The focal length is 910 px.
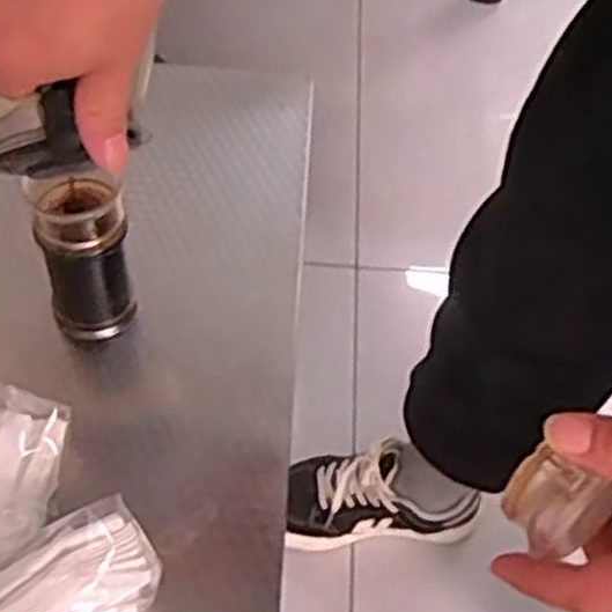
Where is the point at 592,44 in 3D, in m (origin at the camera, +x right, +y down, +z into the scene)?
(0.172, -0.158, 0.562)

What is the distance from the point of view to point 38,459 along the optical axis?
0.522 meters

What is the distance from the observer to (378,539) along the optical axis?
3.530ft

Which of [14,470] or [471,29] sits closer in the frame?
[14,470]

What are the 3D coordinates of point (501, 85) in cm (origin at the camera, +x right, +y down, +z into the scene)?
(33.6, -38.2, 160.0)

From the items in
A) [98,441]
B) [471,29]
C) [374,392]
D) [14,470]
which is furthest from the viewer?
[471,29]

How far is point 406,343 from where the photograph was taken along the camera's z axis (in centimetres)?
131.5

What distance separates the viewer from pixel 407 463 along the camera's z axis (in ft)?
3.358

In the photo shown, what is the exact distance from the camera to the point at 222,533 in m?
0.536

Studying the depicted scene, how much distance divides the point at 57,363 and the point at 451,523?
21.19 inches

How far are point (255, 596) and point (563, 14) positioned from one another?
4.794ft

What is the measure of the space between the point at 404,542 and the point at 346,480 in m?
0.109

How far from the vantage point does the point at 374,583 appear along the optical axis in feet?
3.466

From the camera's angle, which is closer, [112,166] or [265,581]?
[112,166]

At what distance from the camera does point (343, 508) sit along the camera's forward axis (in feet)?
3.396

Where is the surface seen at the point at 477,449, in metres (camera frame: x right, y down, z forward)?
(0.156, 0.131, 0.863)

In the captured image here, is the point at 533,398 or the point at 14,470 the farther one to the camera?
the point at 533,398

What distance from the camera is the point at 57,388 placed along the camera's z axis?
68.0 cm

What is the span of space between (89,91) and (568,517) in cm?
25.4

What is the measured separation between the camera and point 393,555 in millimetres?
1070

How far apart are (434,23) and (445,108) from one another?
9.71 inches

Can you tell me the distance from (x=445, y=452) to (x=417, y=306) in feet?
1.449

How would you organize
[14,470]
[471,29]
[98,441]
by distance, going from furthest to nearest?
[471,29] → [98,441] → [14,470]
